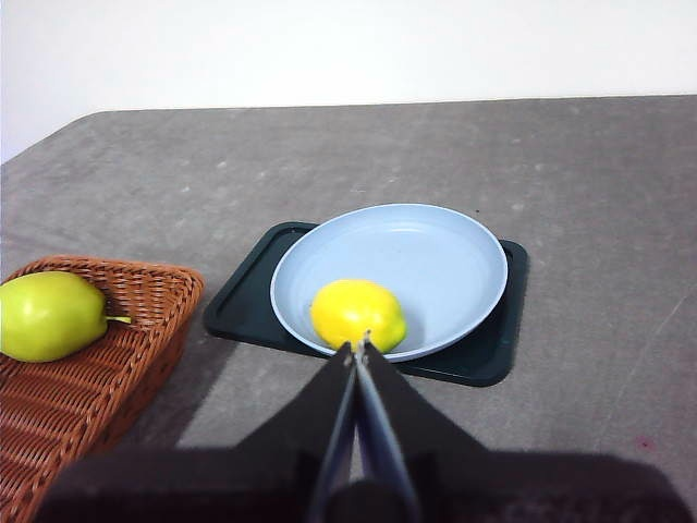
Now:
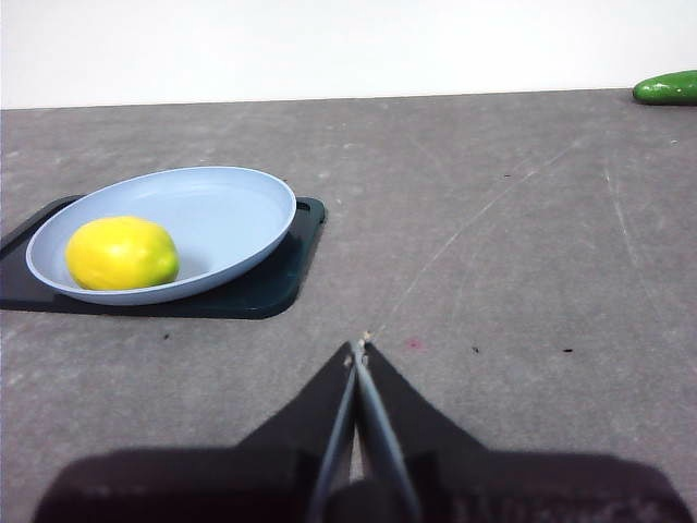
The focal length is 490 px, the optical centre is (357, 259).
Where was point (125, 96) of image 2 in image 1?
[308, 98]
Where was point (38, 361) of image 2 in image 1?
hidden
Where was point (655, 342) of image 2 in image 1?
out of view
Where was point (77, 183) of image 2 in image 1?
[284, 204]
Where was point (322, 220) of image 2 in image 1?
[526, 270]
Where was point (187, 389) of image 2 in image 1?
hidden
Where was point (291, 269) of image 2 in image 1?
[504, 333]
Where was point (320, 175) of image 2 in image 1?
[514, 207]
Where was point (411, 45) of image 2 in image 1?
[612, 42]
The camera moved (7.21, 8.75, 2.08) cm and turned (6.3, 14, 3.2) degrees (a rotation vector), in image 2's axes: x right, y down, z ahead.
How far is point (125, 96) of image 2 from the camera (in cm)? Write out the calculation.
In image 1: (308, 98)
Lens distortion: small
Corrected for the turn = (308, 98) rotated by (-6.3, -14, -3.2) degrees = (177, 155)
Shift in y = 155 − 96 = 59 px
Pixels from centre = 155 − 259 = -104 px
Depth = (focal length × move down − pixels from centre × move ahead) ÷ shift = (490 × 8.75 − (-104) × 2.08) ÷ 59 = (4287.5 − (-216.32)) ÷ 59 = 4503.82 ÷ 59 = 76.3 cm
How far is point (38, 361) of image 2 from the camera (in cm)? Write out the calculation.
In image 1: hidden, so can't triangulate
Estimated depth ≈ 30.8 cm
